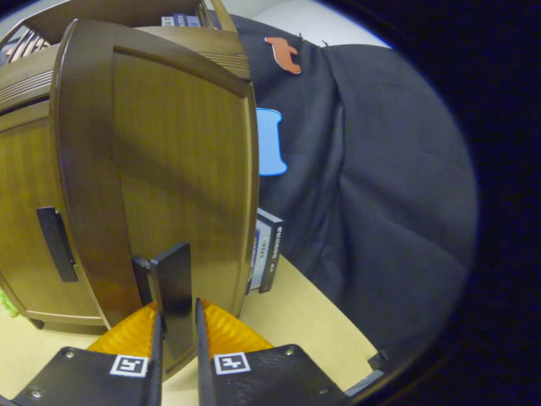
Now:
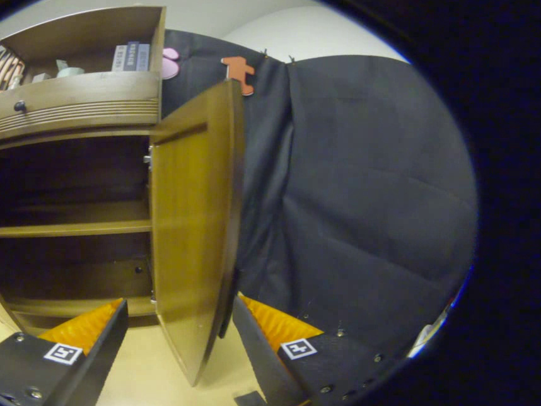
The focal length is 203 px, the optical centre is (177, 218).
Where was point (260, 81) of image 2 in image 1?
[305, 62]
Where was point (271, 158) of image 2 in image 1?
[327, 137]
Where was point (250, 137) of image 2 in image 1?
[305, 115]
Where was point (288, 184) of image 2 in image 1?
[344, 165]
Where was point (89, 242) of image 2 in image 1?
hidden
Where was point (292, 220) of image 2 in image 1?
[350, 203]
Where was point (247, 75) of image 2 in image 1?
[292, 55]
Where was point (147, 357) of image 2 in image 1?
hidden
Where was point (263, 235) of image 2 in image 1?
[321, 218]
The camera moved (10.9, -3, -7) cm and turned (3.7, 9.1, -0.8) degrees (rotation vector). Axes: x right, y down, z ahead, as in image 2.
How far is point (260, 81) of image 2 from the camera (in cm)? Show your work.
Match in image 1: (305, 62)
Lens distortion: too large to triangulate
Depth by eye ≈ 72.8 cm
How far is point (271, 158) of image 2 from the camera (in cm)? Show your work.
Match in image 1: (327, 137)
Lens distortion: too large to triangulate
Depth by eye ≈ 80.8 cm
